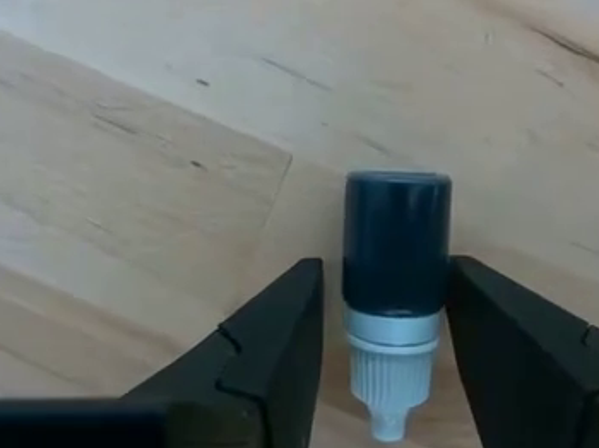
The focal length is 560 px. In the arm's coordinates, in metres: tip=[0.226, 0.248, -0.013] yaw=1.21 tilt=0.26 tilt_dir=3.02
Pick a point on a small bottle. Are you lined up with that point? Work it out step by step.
Small bottle: at (394, 200)
Spot straight below the gripper: (398, 285)
Offset right in the image ≈ -0.001 m
Offset up in the image ≈ 0.019 m
Image right, in the arm's axes = (cos(yaw), sin(yaw)) = (cos(1.21), sin(1.21)) = (0.353, 0.936)
Image up, in the arm's axes = (-sin(yaw), cos(yaw)) = (-0.936, 0.353)
Move = offset right × image right + offset up × image up = -0.001 × (0.353, 0.936) + 0.019 × (-0.936, 0.353) = (-0.018, 0.006) m
Target = tip + move = (0.226, 0.248) + (-0.018, 0.006) = (0.208, 0.254) m
Distance to move = √((-0.018)² + 0.006²) = 0.019 m
Lined up (within 0.02 m)? 0.019 < 0.02, so yes
